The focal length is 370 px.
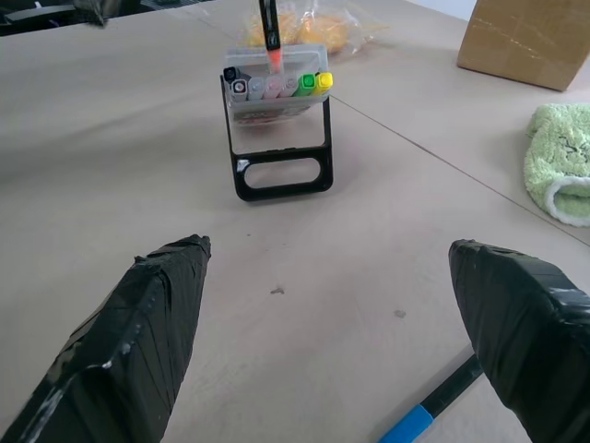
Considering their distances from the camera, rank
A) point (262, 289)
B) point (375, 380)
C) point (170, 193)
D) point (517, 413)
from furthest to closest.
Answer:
point (170, 193) > point (262, 289) > point (375, 380) > point (517, 413)

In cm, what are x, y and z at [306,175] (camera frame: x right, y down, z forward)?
(1.3, -3.6, 29.0)

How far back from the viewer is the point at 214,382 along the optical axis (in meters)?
0.173

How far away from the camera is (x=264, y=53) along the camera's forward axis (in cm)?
23.9

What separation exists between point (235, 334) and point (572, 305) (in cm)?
15.7

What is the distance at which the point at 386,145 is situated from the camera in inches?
12.68

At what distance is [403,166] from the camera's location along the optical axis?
299mm

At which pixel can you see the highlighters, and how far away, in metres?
[311,83], 0.239 metres

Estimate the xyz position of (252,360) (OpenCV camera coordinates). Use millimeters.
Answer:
(-19, 69, 181)

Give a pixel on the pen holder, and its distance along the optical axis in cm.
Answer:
(277, 106), 25.2 cm

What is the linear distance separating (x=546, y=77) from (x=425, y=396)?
42.0 cm

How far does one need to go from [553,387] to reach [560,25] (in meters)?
0.462

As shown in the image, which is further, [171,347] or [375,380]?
[375,380]

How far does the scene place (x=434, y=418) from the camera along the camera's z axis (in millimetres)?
161

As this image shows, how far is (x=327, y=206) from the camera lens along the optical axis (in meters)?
0.261

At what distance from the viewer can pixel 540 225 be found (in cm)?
25.6

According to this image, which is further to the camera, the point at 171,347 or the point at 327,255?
the point at 327,255

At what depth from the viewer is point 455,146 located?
1.060 feet

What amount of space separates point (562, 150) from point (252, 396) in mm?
278
